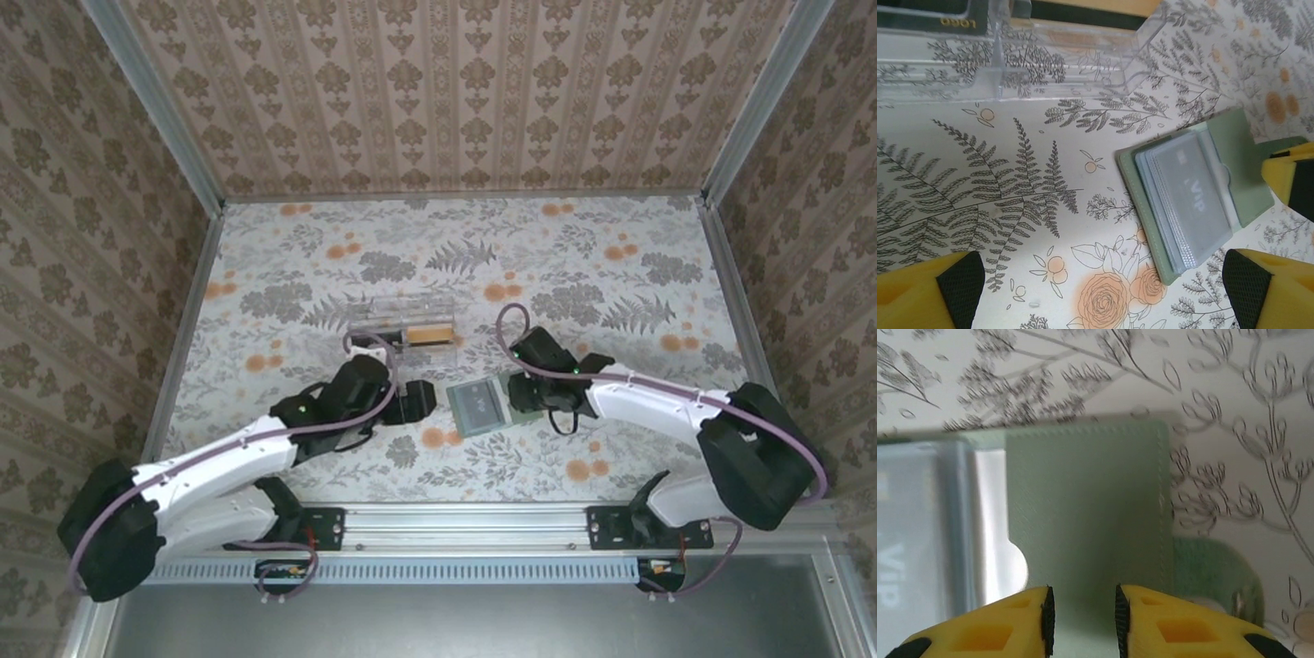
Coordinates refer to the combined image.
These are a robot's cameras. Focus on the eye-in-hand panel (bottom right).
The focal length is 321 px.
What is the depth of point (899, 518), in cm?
12.4
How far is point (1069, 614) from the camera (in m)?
0.121
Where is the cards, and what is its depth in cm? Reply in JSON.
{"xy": [892, 552], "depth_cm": 12.5}
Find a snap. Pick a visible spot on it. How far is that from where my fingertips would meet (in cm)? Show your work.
Where the fingertips would meet: at (1085, 600), depth ~ 9.3 cm
Snap: at (1218, 577), depth ~ 11.3 cm
Ahead = object depth - fingertip depth = 11.3 - 9.3 = 2.0 cm
Right of the fingertips ~ 4.8 cm
Down from the fingertips ~ 0.0 cm
Total distance = sqrt(ahead**2 + right**2 + down**2) = sqrt(2.0**2 + 4.8**2 + 0.0**2) = 5.2 cm
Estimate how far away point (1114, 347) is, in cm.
11.7
